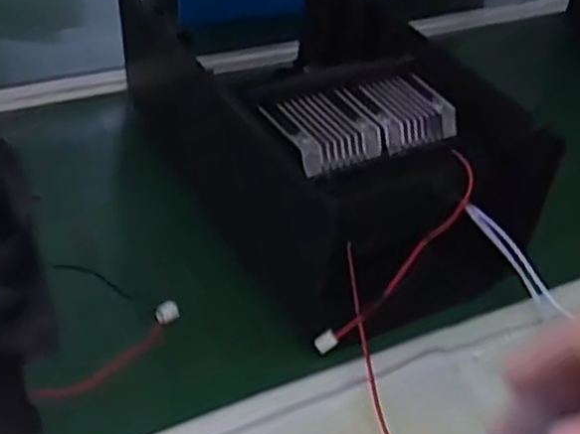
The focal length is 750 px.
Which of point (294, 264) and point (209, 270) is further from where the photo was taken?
point (209, 270)

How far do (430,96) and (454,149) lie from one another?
0.170 ft

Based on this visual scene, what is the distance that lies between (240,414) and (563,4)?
745 mm

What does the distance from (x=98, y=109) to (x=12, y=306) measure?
0.39 metres

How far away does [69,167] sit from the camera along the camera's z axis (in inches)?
25.77

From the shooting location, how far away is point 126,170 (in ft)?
2.24

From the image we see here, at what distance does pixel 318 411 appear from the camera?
18.45 inches

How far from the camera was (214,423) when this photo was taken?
46.1 centimetres

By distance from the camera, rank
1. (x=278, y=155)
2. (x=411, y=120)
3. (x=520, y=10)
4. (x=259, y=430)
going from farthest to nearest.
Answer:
(x=520, y=10), (x=411, y=120), (x=278, y=155), (x=259, y=430)

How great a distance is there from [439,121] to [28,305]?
0.34m

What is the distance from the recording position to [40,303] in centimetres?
37.5

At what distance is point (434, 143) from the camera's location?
562mm

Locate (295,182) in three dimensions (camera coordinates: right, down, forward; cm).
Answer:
(0.4, -2.3, 51.1)

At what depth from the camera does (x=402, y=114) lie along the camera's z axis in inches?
22.61

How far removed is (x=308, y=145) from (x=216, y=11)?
0.42 meters

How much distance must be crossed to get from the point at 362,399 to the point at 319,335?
0.06m

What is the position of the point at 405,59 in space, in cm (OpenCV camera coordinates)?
(9.2, -12.6, 60.8)

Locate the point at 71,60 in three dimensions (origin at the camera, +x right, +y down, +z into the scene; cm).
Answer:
(-37.9, -27.2, 132.8)

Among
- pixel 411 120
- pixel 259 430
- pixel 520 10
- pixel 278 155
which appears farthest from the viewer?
pixel 520 10

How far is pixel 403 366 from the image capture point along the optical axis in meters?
0.51

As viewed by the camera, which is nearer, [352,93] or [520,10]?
[352,93]

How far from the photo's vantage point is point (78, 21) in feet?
4.25
